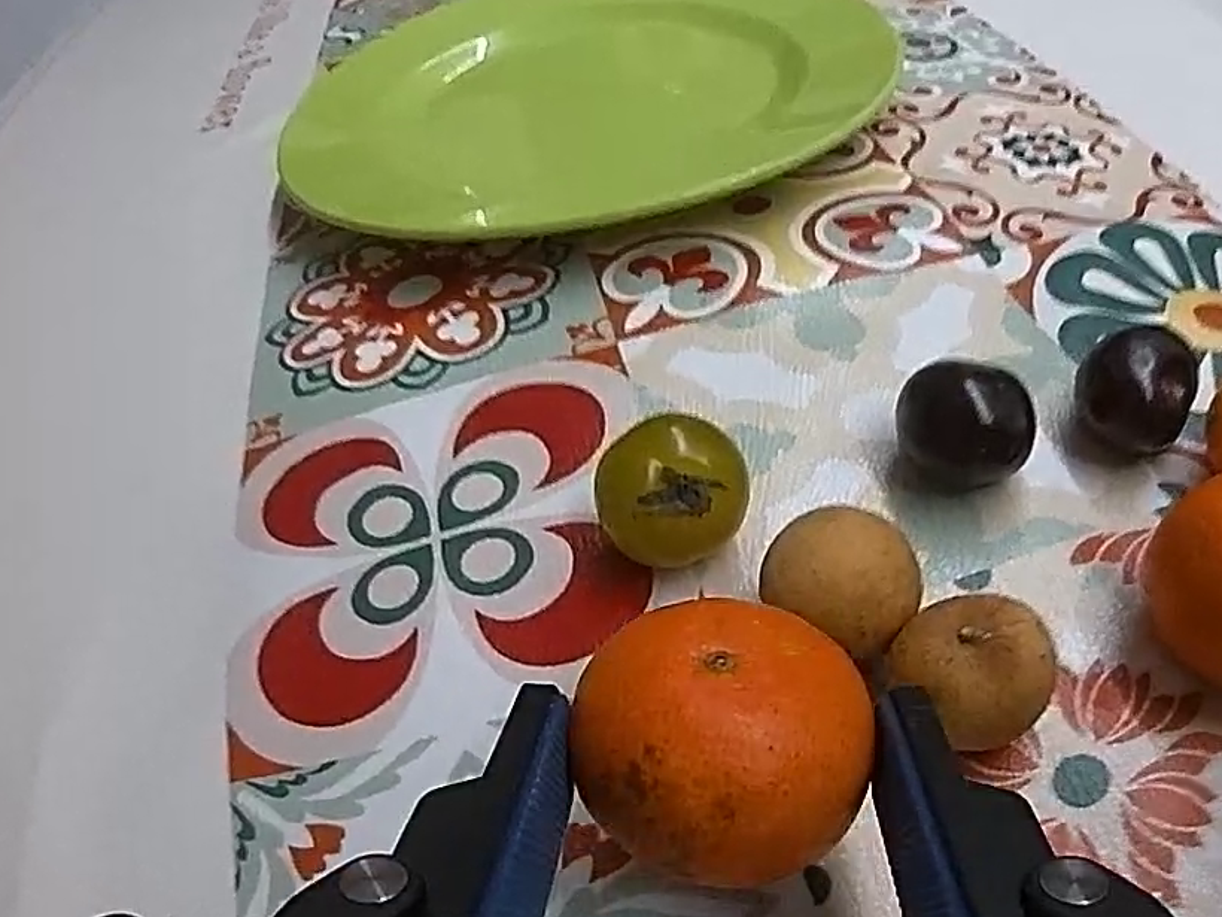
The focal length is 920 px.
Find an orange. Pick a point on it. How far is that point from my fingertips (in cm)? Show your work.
Where the fingertips would meet: at (719, 714), depth ~ 13.1 cm
Orange: at (719, 738), depth ~ 10.6 cm
Forward = object depth - fingertip depth = 10.6 - 13.1 = -2.5 cm
Right of the fingertips ~ 0.0 cm
Down from the fingertips ~ -0.3 cm
Distance = sqrt(forward**2 + right**2 + down**2) = sqrt((-2.5)**2 + 0.0**2 + (-0.3)**2) = 2.5 cm
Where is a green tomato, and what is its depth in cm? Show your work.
Location: (669, 482)
Edge pixels: (606, 534), (736, 447)
Size in pixels = sqrt((736 - 606)**2 + (534 - 447)**2) = 156 px
Physical size ~ 2.8 cm
Distance = focal length * physical size / size in pixels = 920 * 2.8 / 156 = 16.5 cm
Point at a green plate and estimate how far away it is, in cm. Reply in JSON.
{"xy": [602, 93], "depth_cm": 30.5}
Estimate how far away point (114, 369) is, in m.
0.239
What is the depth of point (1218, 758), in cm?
14.0
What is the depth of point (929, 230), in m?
0.242
